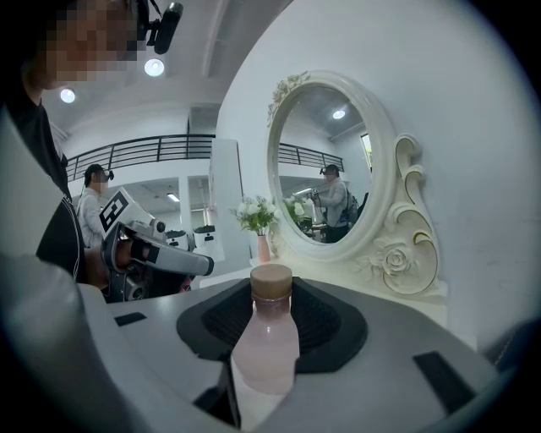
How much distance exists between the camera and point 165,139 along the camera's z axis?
8.789 ft

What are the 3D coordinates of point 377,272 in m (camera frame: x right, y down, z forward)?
(0.243, 0.127, 0.227)

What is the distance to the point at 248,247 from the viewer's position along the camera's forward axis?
3.873 feet

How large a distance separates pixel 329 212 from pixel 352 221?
0.098 metres

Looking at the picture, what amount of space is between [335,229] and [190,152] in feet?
13.070

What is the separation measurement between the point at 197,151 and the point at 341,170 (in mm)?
3939

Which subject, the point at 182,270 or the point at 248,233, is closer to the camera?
the point at 182,270

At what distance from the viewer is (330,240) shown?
38.9cm

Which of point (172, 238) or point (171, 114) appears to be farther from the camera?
point (171, 114)

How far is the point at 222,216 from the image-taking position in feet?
3.605

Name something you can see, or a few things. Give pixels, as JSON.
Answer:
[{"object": "small container", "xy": [265, 338]}]

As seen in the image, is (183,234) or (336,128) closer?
(336,128)

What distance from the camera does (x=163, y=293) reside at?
0.125m

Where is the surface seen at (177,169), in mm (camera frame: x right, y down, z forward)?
(-2369, -1201, 2709)

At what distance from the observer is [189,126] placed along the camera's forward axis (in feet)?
10.151

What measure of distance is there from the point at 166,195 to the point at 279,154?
4608mm

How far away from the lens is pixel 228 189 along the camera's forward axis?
1.140 meters

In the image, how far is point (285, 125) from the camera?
0.522 metres
